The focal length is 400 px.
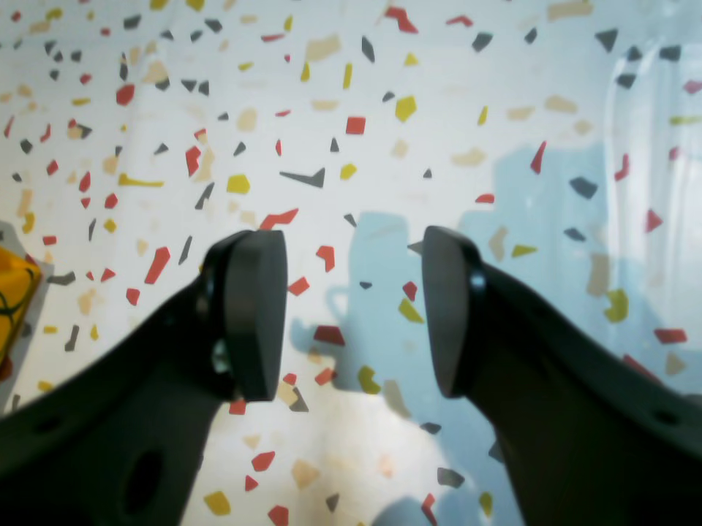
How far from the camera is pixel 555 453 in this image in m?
0.065

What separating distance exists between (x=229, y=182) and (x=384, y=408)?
134 millimetres

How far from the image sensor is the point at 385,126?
7.53 inches

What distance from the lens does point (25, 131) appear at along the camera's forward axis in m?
0.242

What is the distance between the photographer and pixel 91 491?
5.4cm

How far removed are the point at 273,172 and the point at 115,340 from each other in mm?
121

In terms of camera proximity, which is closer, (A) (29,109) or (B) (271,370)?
(B) (271,370)

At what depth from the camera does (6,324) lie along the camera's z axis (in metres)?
0.214

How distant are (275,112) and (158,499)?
0.181 metres

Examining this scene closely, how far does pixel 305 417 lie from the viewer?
0.181 m

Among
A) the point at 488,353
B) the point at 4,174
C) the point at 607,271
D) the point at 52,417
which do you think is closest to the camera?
the point at 52,417

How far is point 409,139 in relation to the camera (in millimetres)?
188

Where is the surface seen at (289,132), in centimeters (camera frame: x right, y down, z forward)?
(-3.1, -6.6, 20.3)

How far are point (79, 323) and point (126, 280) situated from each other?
0.036 metres

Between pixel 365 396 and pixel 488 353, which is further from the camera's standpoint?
pixel 365 396

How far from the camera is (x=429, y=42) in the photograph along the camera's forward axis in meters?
0.191

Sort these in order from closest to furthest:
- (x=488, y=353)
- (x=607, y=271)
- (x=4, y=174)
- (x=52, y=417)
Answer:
(x=52, y=417), (x=488, y=353), (x=607, y=271), (x=4, y=174)

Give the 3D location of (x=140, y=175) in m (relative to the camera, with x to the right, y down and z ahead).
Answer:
(-0.116, -0.048, 0.219)

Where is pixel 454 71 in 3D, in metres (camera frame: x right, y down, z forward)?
(0.048, -0.089, 0.186)

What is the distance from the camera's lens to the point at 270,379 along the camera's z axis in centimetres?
9.6

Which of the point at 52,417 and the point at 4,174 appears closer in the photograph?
the point at 52,417

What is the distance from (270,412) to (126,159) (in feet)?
0.523

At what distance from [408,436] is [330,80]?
0.563 feet
